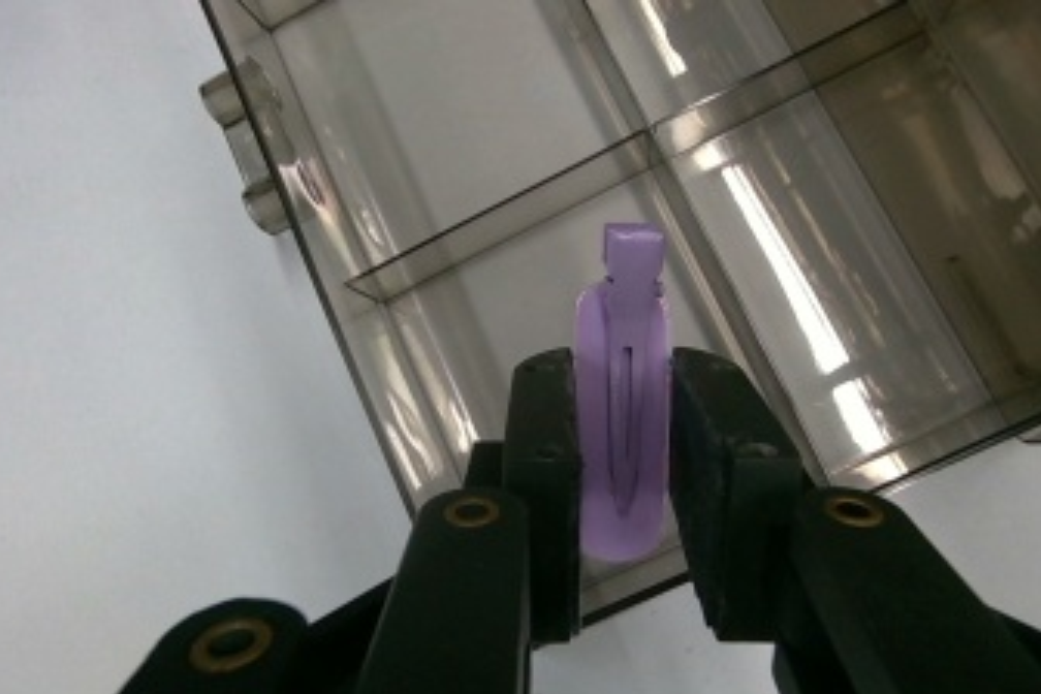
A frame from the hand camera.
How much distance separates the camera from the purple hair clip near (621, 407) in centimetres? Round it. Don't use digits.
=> Nine centimetres.
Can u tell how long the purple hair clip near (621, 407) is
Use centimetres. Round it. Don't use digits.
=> Five centimetres.
